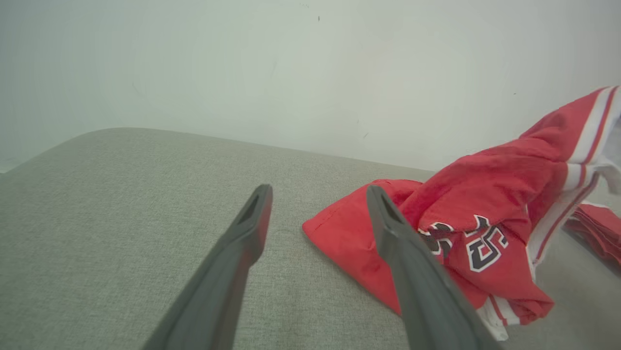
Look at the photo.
In this image, which is closer: point column 113, row 200 or point column 464, row 69?
=> Point column 113, row 200.
Determine the additional camera distance of point column 82, row 273 over point column 435, row 292. Give it in centimeters. A rough figure will do. Say it as you would aloud.
=> Twelve centimetres.
How much distance separates the camera from point column 326, row 209 (centimeters)? A rough figure will do. Say it as you would aloud.
=> Twenty-six centimetres.
What distance is point column 104, row 313 from the camera at (centimeters)? A rough figure will do. Say it as you would aloud.
=> Sixteen centimetres.
